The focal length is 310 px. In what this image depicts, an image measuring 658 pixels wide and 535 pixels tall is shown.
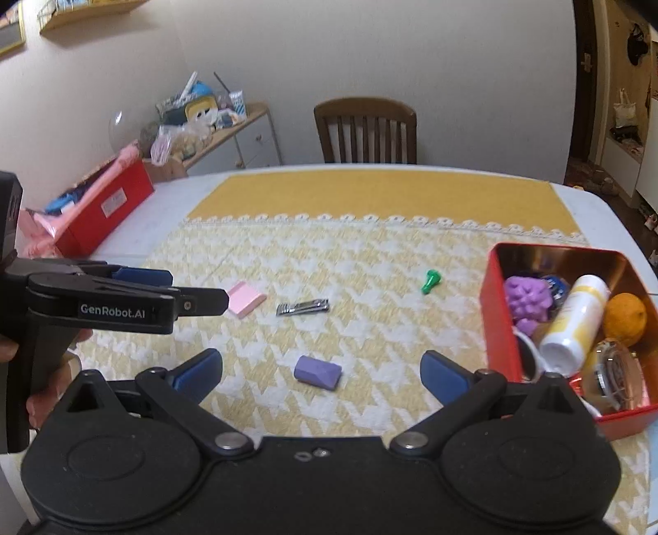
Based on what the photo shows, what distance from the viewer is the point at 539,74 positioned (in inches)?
28.85

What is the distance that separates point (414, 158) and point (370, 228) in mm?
698

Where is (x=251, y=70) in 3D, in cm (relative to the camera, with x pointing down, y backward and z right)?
(-87.8, -103.8, -29.9)

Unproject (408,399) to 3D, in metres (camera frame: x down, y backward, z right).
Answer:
(0.099, -0.234, 0.071)

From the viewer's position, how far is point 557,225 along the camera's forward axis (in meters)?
0.353

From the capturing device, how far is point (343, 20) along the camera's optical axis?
824 mm

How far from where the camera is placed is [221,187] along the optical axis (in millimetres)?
619

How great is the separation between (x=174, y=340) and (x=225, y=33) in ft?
4.169

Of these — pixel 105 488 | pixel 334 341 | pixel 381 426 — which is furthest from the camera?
pixel 334 341

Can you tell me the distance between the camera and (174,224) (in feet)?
1.789

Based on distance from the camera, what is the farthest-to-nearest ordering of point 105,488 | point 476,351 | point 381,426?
point 476,351 > point 381,426 > point 105,488

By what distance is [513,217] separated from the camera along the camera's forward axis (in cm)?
38.3

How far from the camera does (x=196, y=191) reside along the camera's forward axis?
2.101 ft

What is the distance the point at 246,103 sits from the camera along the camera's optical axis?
1138 millimetres

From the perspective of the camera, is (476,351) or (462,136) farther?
(462,136)

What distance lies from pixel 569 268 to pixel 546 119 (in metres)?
1.062

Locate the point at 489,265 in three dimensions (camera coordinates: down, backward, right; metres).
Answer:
(-0.014, -0.259, 0.157)

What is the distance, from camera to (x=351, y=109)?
1025mm

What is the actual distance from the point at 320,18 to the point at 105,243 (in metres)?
1.054

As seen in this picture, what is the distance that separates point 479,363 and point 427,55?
1109mm

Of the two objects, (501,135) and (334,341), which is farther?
(501,135)

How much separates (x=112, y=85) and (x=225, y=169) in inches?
21.69

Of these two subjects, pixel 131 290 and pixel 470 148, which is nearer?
pixel 131 290
